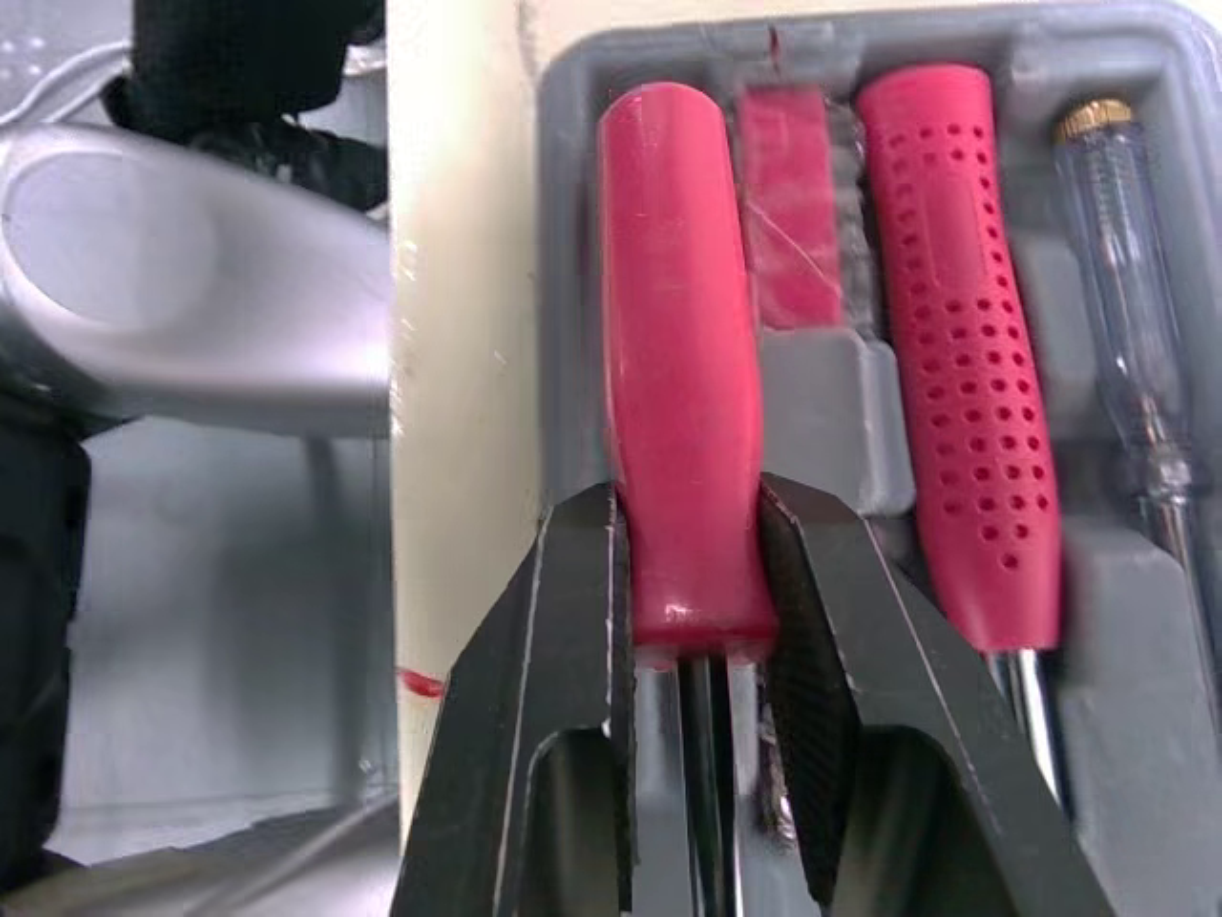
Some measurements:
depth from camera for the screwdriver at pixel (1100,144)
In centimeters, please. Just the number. 12.4
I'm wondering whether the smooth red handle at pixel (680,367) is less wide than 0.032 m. Yes
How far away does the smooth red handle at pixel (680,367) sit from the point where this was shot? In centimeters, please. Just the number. 9.1
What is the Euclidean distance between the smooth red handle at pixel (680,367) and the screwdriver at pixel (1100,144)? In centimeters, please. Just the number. 9.1
